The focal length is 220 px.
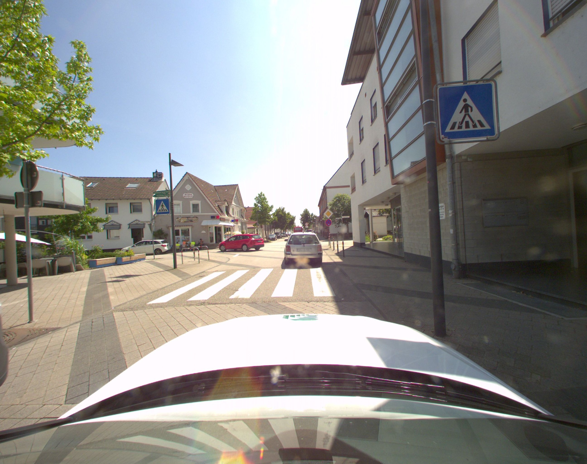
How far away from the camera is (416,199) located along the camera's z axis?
7.85 meters

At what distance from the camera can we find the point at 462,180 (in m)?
5.72

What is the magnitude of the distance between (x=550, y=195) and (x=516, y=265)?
2.00 meters

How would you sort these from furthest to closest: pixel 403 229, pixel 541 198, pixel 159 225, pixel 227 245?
pixel 159 225 > pixel 227 245 > pixel 403 229 > pixel 541 198

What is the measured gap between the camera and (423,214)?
7454mm

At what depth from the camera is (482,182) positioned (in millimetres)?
5706

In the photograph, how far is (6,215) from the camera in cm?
817

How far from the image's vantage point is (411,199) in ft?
26.8

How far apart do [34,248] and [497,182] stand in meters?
21.7

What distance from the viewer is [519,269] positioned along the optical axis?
222 inches

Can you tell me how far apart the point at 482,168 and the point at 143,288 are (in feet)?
33.7

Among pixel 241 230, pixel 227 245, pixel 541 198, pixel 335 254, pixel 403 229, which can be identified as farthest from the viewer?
pixel 241 230

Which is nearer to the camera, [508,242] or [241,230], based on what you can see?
[508,242]

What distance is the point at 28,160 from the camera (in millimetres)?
4504

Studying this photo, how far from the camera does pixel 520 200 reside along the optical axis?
5.66 metres

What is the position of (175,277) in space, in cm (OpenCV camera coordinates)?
(-464, 176, 837)

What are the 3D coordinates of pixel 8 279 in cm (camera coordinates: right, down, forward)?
(-234, 39, 178)

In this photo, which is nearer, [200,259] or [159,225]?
[200,259]

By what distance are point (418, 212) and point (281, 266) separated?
5.65 metres

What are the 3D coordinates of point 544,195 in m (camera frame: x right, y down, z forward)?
(6.37, -0.89, 5.66)

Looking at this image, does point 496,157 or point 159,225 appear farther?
point 159,225

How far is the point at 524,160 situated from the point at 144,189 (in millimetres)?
32565

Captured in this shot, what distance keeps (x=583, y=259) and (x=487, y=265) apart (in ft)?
6.81
